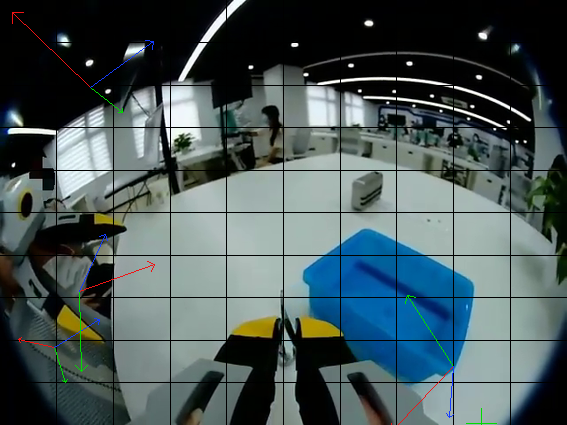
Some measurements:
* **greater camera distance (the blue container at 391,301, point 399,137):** point 399,137
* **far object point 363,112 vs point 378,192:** point 363,112
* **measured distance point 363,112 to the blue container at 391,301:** 7.29 meters
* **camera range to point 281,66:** 2.95 meters
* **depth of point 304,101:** 3.75 meters
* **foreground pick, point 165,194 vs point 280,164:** point 165,194
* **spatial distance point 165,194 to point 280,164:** 0.52 meters
